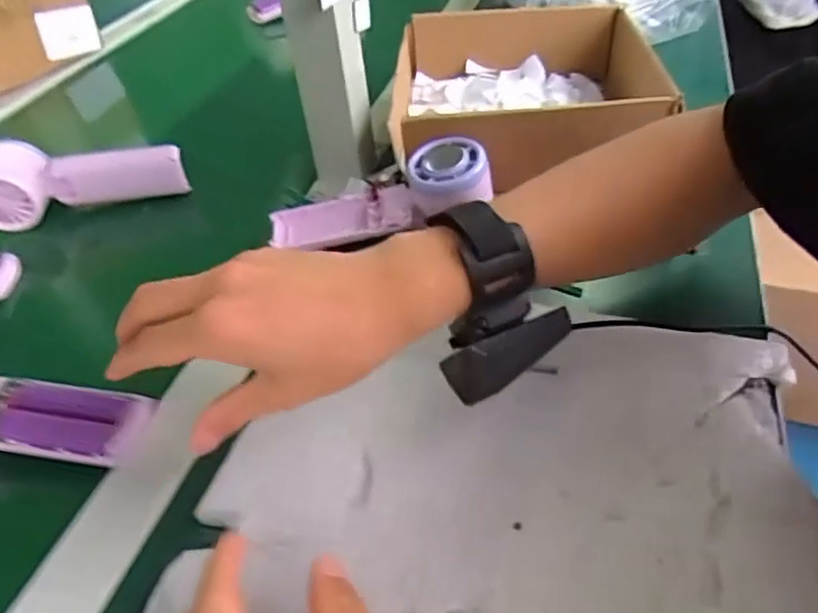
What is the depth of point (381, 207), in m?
0.423
